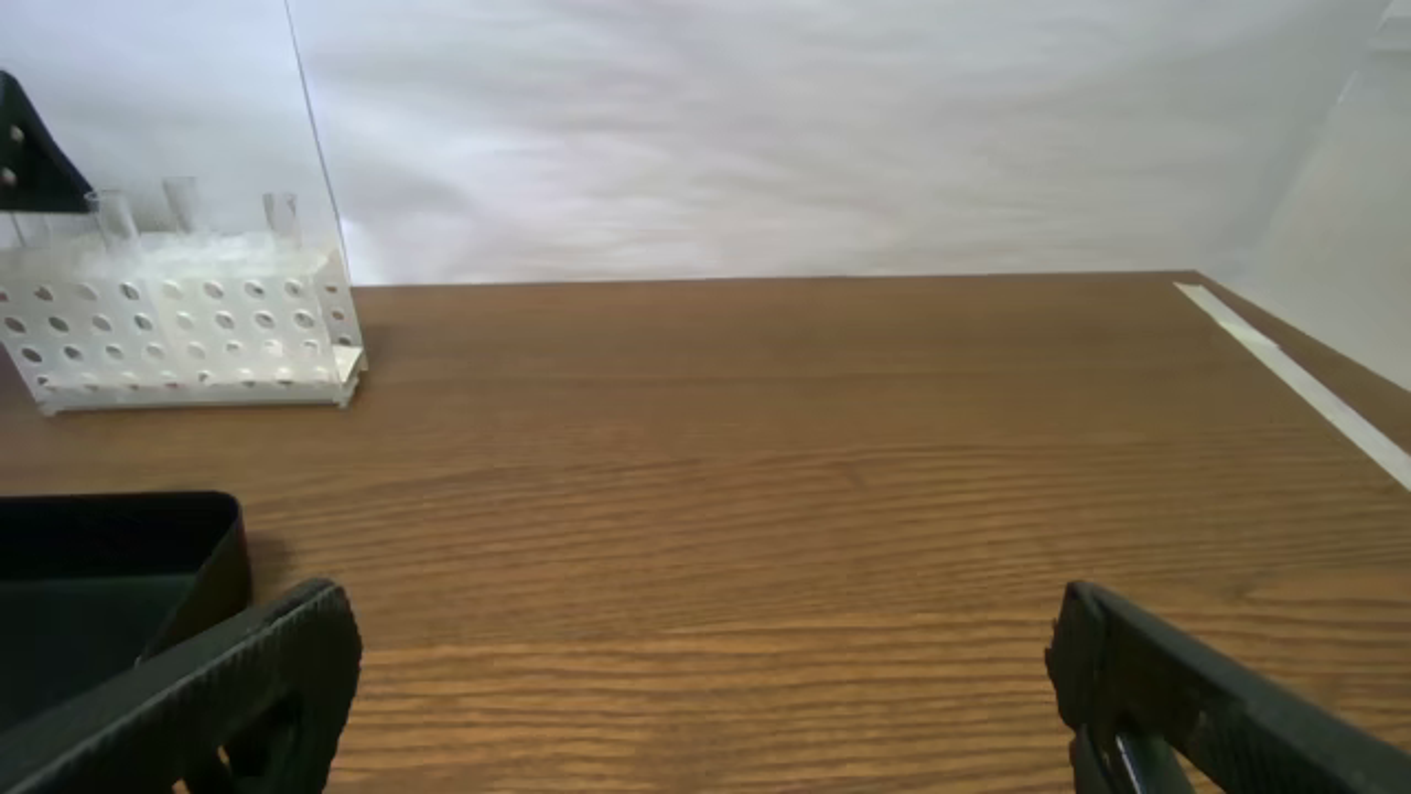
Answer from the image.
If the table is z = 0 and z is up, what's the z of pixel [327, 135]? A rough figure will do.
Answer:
121 mm.
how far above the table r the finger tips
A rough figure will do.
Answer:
174 mm.
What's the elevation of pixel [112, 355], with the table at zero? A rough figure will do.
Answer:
37 mm.
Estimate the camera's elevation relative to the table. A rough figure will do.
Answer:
252 mm.
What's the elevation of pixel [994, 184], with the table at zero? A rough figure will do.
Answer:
83 mm.
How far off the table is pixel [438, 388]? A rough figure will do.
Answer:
0 mm.
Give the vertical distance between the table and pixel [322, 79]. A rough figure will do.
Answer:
160 mm.
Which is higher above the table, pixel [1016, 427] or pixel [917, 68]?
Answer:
Pixel [917, 68].
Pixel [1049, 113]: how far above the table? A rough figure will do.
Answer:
143 mm.
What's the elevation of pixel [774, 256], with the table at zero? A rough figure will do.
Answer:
19 mm.
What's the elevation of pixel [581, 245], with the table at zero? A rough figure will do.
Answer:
31 mm.
